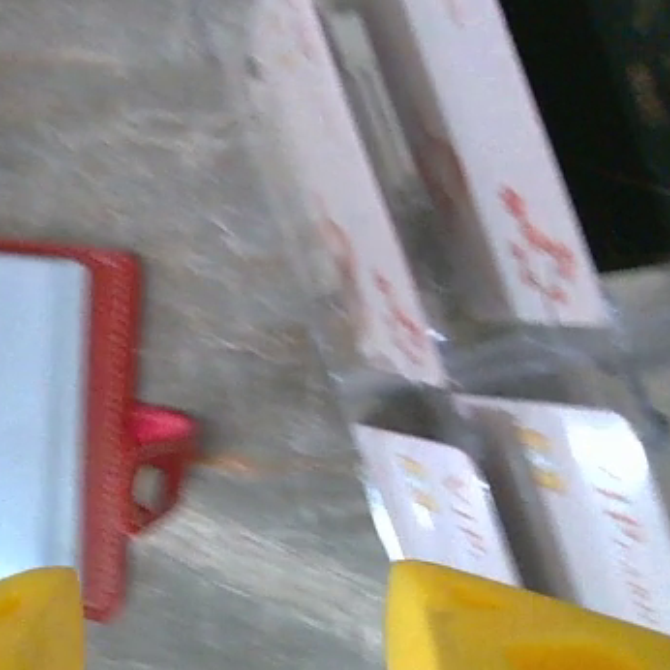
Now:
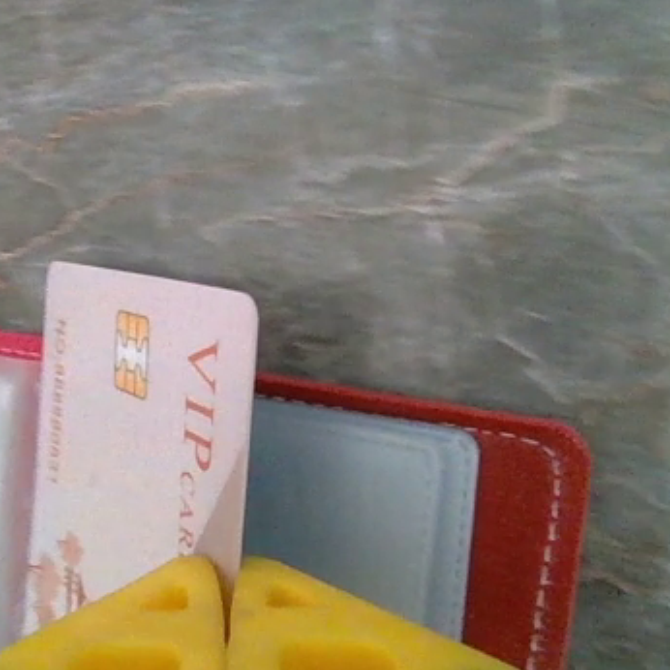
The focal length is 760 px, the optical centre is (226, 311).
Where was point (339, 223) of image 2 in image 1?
[140, 147]
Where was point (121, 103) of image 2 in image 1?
[23, 54]
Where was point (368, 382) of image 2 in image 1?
[146, 237]
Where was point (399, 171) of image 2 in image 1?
[174, 123]
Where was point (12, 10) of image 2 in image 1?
out of view
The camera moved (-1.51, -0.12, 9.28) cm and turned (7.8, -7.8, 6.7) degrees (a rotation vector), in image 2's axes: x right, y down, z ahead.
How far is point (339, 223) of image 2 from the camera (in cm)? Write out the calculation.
In image 1: (140, 147)
Lens distortion: small
With the camera's turn undone = (140, 147) rotated by (-7.8, 7.8, -6.7) degrees = (232, 258)
Parallax in x = 232 - 339 = -107 px
Pixels from centre = 232 - 226 = 6 px
Depth = (focal length * move right - pixels from centre * move ahead) / parallax = (760 * (-1.51) - 6 * 9.28) / (-107) = (-1147.6 - 55.68) / (-107) = -1203.28 / (-107) = 11.2 cm
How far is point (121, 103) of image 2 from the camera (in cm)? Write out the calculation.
In image 1: (23, 54)
Lens distortion: small
With the camera's turn undone = (23, 54) rotated by (-7.8, 7.8, -6.7) degrees = (115, 188)
Parallax in y = 188 - 103 = 85 px
Pixels from centre = 188 - 311 = -123 px
Depth = (focal length * move down - pixels from centre * move ahead) / parallax = (760 * (-0.12) - (-123) * 9.28) / 85 = (-91.2 - (-1141.44)) / 85 = 1050.24 / 85 = 12.4 cm
